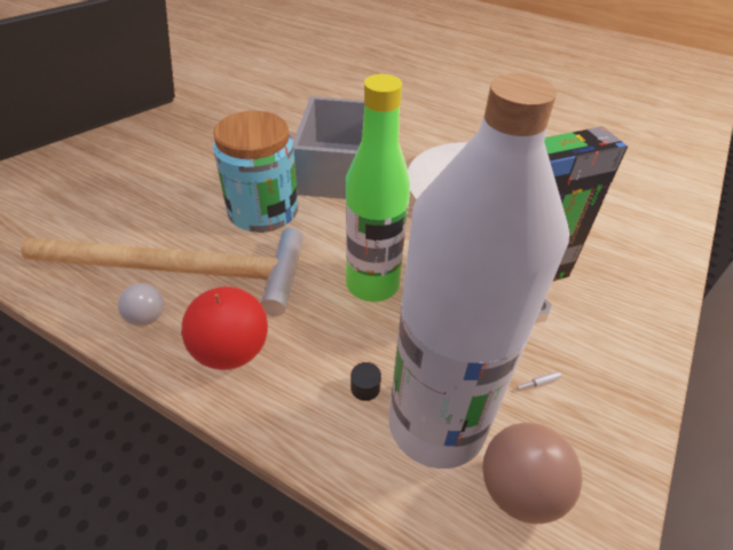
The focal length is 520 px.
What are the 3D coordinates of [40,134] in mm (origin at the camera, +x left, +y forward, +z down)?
(458, 725, -197)

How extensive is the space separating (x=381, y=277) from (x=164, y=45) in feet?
1.661

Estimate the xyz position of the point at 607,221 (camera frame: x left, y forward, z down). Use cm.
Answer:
(-30.8, 66.0, -6.8)

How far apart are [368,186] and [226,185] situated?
0.209m

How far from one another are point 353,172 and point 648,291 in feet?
1.196

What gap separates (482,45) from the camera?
1.032 meters

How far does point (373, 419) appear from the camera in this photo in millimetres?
459

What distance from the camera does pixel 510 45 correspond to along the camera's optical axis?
1036 millimetres

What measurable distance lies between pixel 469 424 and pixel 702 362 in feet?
3.524

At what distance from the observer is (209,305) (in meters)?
0.453

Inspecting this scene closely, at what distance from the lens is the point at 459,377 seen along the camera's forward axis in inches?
13.04

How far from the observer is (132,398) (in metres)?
1.227

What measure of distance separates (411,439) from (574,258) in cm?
28.5

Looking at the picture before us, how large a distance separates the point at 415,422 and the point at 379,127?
23.6 cm

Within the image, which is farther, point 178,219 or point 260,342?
point 178,219

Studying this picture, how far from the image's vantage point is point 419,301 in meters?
0.308

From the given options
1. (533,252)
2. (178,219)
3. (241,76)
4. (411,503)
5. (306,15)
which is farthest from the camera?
(306,15)

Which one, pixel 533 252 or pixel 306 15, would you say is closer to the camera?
pixel 533 252

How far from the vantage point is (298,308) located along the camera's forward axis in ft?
1.791

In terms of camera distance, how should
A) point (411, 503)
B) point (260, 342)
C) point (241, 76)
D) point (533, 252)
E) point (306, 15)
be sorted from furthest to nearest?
1. point (306, 15)
2. point (241, 76)
3. point (260, 342)
4. point (411, 503)
5. point (533, 252)

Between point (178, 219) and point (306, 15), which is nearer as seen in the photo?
point (178, 219)

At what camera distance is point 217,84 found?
88.9 centimetres

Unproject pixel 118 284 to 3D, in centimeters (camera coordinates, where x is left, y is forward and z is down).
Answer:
(27.0, 56.3, 1.1)
